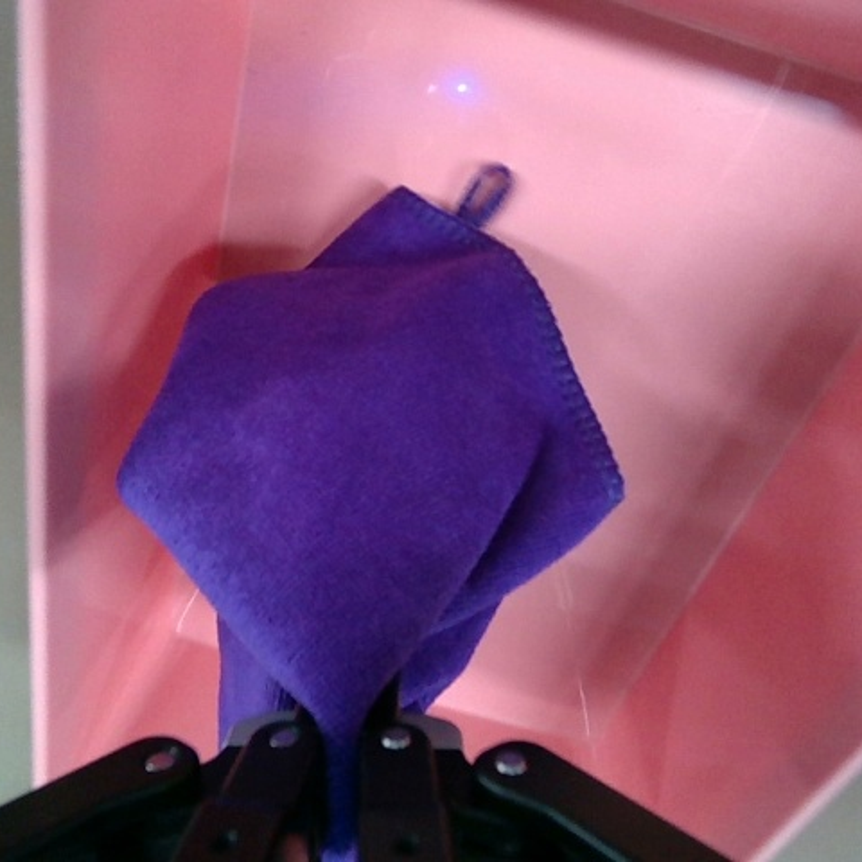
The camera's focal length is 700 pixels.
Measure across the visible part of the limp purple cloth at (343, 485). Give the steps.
True span ≈ 14.0 cm
Endpoints: (221, 646), (517, 257)
Apparent span = √((517 − 221)² + (646 − 257)²) = 489 px
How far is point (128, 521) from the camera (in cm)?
24.0
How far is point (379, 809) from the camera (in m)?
0.093
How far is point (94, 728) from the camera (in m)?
0.272
